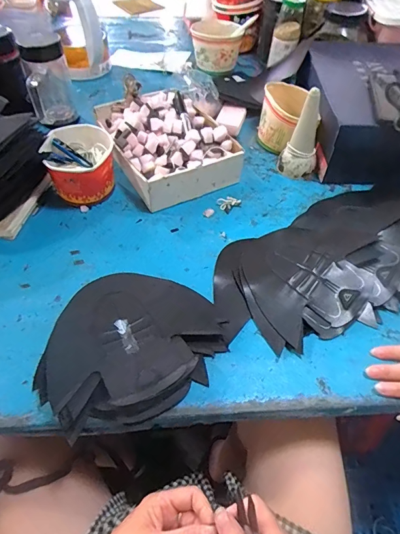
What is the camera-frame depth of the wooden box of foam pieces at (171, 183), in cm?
67.6
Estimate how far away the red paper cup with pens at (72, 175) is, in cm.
60.9
